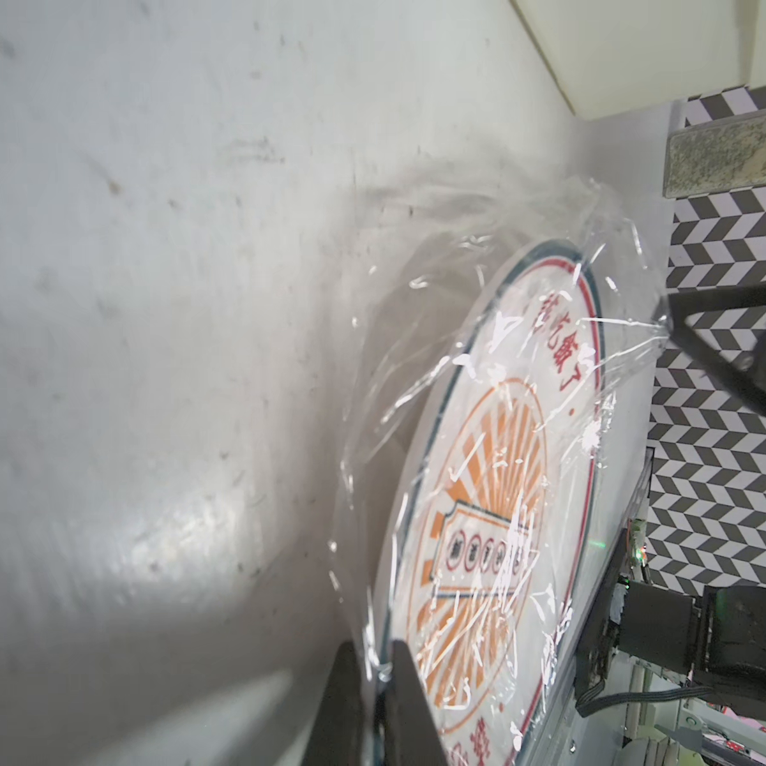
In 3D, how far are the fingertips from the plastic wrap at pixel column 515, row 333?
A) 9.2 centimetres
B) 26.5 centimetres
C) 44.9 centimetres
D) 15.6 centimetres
A
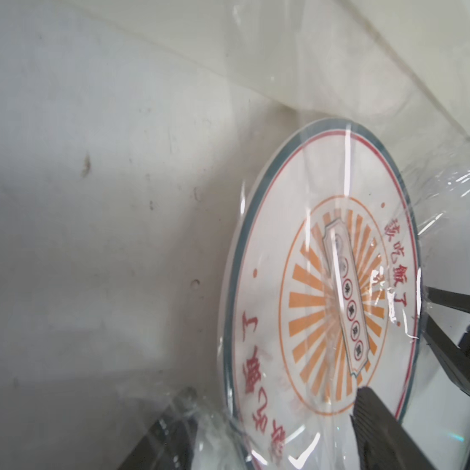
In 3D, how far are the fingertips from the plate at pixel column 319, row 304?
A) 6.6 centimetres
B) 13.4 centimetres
A
